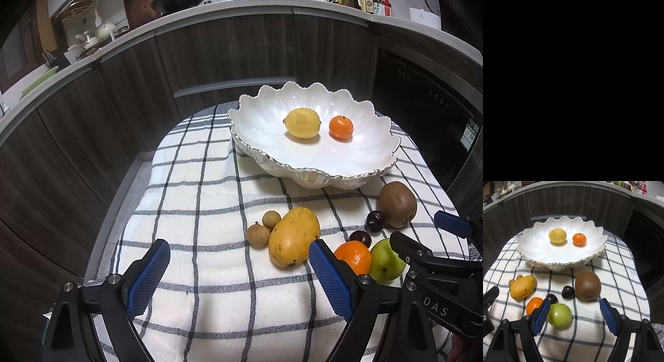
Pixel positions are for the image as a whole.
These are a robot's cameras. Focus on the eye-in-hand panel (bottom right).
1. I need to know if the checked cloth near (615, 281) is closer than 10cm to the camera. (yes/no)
no
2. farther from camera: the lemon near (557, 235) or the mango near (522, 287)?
lemon
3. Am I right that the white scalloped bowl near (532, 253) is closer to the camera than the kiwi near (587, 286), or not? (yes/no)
no
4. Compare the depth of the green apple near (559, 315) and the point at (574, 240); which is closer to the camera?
green apple near (559, 315)
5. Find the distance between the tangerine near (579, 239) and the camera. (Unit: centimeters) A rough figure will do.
27
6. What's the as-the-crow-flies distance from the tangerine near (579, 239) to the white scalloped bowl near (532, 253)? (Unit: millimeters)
161
